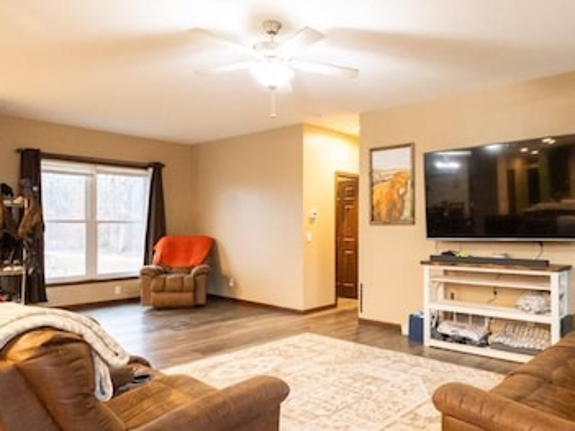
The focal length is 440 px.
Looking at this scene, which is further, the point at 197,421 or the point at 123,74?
the point at 123,74

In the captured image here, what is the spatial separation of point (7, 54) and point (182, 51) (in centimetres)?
147

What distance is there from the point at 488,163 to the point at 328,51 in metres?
1.87

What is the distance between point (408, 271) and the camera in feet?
16.4

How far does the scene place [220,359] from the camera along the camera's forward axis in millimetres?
4158

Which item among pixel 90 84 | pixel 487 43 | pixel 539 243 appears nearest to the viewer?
pixel 487 43

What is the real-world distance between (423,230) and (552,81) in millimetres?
2003

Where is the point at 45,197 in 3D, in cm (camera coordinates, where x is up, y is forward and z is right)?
(24, 690, -331)

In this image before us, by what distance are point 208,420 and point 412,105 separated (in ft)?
14.1

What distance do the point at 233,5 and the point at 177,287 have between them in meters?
4.62

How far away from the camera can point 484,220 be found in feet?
13.6

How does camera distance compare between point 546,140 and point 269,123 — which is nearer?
point 546,140

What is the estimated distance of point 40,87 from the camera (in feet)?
16.6

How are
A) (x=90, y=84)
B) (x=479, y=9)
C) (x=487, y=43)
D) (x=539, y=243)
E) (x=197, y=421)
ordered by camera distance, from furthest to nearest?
(x=90, y=84), (x=539, y=243), (x=487, y=43), (x=479, y=9), (x=197, y=421)

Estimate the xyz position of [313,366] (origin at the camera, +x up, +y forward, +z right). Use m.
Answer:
(-1.31, 3.84, 0.25)

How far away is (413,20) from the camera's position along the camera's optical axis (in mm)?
2991

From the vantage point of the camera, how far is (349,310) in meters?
6.34

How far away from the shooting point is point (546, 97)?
3.89 metres

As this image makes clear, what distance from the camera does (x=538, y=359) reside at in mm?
2261

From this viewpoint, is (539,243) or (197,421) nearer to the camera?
(197,421)

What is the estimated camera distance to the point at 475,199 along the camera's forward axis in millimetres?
4193

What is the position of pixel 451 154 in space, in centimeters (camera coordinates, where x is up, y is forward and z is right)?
(63, 439, 172)

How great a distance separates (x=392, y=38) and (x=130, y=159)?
5353 mm
